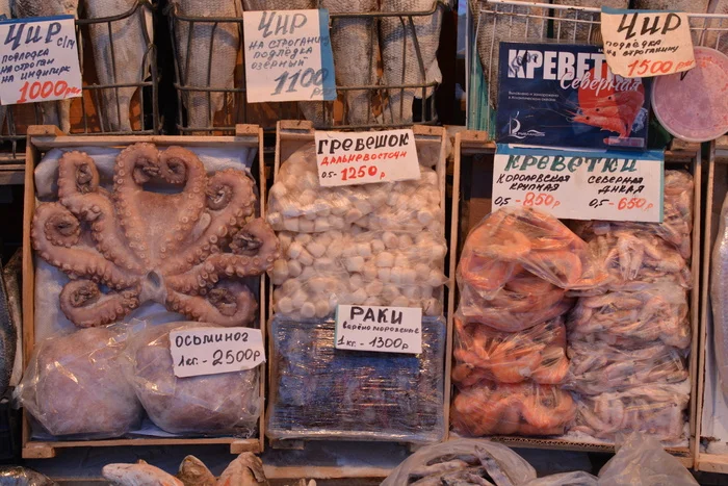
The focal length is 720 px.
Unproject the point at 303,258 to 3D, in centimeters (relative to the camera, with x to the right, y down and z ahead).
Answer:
(-18, 5, 219)

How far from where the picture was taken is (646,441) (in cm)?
191

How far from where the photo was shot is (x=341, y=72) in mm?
2379

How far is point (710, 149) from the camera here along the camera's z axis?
228 cm

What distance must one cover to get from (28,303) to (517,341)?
1.50 meters

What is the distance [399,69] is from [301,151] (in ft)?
1.40

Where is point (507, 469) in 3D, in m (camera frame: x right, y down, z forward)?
(0.37, 0.59, 1.89)

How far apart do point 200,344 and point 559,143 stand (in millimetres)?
1263

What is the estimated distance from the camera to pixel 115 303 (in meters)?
2.18

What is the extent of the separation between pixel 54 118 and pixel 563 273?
5.63ft

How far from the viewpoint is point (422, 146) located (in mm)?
2328

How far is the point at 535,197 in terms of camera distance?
2.25m

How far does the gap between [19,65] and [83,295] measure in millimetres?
749

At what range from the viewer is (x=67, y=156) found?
2.20 m

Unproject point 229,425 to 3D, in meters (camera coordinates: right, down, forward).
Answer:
(-0.40, 0.54, 2.15)

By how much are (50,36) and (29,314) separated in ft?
2.83

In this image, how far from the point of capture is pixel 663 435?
2.20 m

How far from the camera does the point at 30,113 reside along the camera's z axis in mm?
2504
